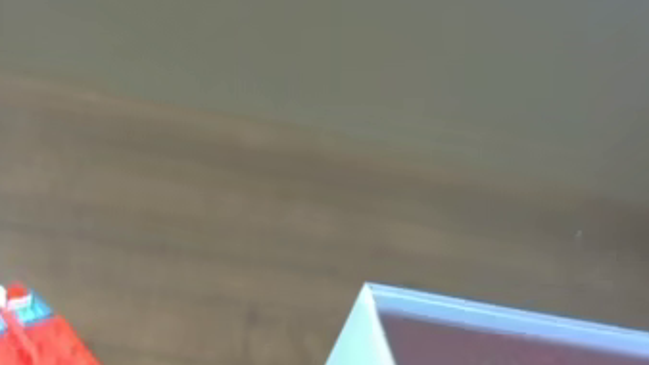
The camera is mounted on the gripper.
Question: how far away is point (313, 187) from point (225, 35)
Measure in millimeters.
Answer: approx 167 millimeters

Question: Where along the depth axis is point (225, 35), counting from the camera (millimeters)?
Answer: Roughly 581 millimeters.

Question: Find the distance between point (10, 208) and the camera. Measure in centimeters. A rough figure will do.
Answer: The camera is 39 centimeters from point (10, 208).

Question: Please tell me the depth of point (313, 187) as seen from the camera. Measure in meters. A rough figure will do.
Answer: Looks like 0.55 meters.

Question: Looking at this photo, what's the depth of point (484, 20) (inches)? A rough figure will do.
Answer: 24 inches, roughly.

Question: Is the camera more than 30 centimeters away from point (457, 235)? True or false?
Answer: true

